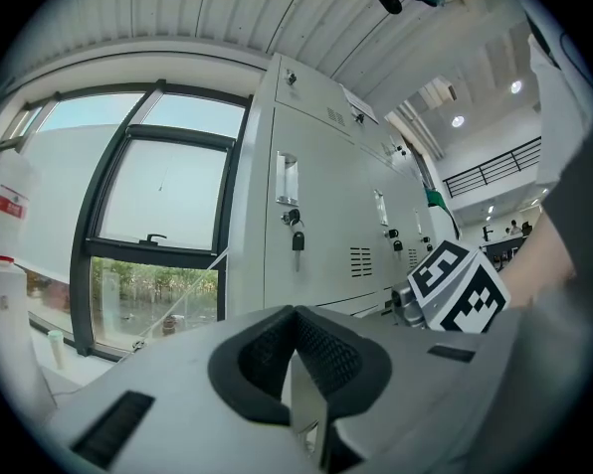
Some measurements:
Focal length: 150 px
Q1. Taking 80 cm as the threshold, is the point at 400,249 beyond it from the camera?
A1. no

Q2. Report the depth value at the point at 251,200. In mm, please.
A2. About 213 mm.

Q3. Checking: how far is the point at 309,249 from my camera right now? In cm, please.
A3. The point at 309,249 sits about 24.5 cm away.

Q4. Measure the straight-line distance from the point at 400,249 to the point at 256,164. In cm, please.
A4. ~37.5 cm

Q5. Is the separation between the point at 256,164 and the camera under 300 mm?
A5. yes

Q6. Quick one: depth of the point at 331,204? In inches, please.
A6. It's roughly 11.5 in from the lens.

